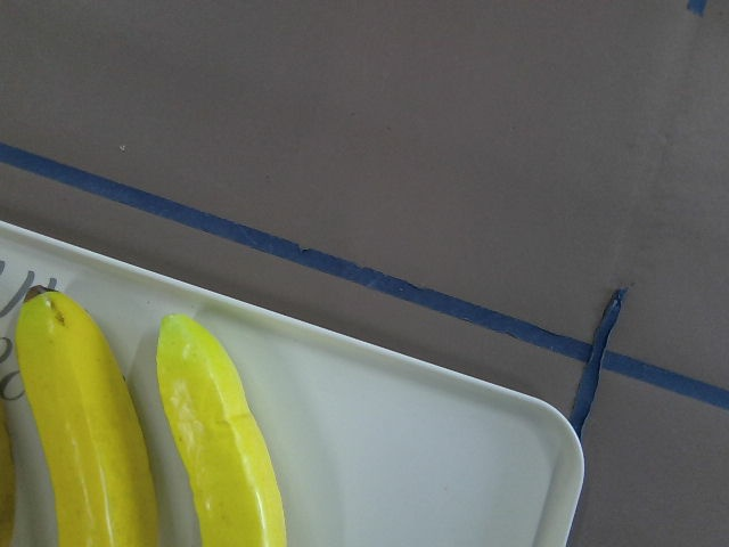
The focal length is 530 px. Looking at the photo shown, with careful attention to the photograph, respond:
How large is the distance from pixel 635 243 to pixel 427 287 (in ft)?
0.379

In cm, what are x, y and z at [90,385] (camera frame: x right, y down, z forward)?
(-12.5, 5.0, 24.1)

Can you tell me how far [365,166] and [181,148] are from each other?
9.9cm

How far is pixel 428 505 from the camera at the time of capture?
0.879 ft

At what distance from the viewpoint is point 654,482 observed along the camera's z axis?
0.901ft

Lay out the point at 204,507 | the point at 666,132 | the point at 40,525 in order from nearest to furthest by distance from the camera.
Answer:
the point at 204,507 → the point at 40,525 → the point at 666,132

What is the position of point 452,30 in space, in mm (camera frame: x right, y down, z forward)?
(49, -137, 295)

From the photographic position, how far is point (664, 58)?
0.975ft

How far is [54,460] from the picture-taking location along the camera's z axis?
0.769ft

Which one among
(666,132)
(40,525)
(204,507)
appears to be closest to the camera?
(204,507)

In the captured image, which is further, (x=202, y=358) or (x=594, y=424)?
(x=594, y=424)

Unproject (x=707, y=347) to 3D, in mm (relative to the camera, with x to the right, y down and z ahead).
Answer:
(183, 38, 282)

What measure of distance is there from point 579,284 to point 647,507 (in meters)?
0.120

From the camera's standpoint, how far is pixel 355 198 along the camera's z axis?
0.933 feet

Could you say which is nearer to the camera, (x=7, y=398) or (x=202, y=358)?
(x=202, y=358)

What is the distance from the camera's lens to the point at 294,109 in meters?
0.288

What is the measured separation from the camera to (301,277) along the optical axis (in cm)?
28.0

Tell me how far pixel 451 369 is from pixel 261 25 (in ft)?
0.703

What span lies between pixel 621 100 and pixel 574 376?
0.155 meters

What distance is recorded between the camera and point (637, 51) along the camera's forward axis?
0.975 feet

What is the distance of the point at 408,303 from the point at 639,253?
12.8 cm

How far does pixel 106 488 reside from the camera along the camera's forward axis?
0.762ft
